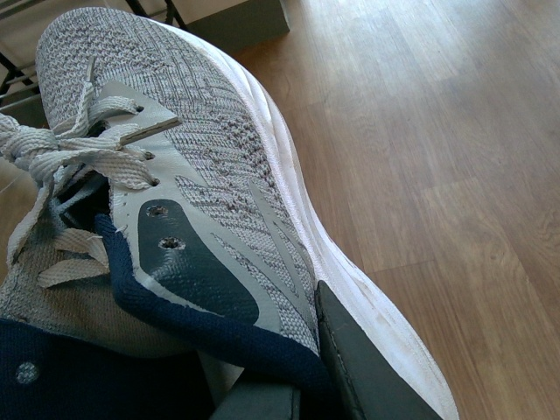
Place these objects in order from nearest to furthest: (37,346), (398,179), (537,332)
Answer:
(37,346), (537,332), (398,179)

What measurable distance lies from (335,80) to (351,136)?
0.194 metres

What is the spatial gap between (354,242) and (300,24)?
0.757 meters

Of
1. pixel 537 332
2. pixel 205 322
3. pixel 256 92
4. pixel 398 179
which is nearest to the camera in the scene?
pixel 205 322

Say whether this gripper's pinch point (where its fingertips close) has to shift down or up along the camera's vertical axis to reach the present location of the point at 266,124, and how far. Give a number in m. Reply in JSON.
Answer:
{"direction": "up", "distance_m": 0.061}

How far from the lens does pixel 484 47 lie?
2.504 ft

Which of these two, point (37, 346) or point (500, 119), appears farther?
point (500, 119)

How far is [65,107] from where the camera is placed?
5.06 inches

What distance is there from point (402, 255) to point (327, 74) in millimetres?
506

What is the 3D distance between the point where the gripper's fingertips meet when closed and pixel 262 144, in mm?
57

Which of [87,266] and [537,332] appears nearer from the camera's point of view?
[87,266]

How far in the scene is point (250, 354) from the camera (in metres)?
0.061

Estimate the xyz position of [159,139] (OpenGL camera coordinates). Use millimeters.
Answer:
(-36, 22, -104)

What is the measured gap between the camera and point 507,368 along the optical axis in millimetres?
459

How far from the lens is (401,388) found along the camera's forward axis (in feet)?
0.200

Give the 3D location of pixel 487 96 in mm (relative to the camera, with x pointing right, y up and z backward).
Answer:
(414, 234, -688)

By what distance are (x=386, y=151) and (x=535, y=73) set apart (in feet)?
1.120

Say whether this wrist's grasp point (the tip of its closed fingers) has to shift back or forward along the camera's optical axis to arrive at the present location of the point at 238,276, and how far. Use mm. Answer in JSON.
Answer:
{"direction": "back", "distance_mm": 30}

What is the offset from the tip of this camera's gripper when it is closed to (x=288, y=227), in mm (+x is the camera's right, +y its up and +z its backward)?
(-6, 19, 0)

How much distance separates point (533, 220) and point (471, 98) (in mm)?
289

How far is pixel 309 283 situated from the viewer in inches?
3.19

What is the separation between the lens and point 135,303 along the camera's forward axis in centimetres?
6.2

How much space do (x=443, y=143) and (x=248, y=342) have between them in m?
0.689

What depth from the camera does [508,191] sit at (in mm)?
576

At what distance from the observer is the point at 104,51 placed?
0.454ft

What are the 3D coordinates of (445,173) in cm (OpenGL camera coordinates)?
(29.7, 7.3, -62.2)

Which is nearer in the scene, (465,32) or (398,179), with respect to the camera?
(398,179)
